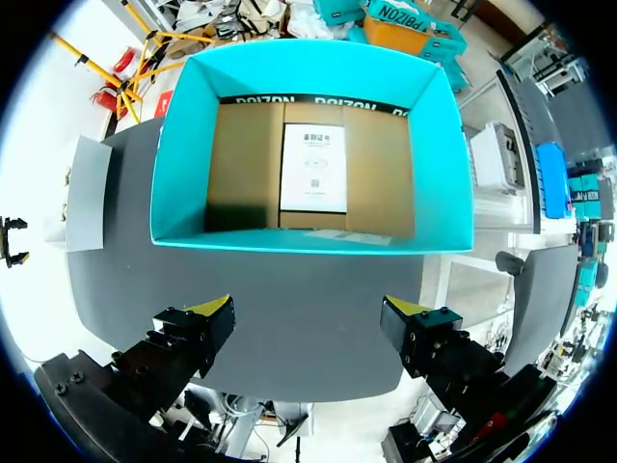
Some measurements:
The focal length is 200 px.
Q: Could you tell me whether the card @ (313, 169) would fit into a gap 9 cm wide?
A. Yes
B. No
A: B
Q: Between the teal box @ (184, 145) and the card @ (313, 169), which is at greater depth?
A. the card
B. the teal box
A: A
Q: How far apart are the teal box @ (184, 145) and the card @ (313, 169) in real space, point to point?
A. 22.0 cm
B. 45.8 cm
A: A
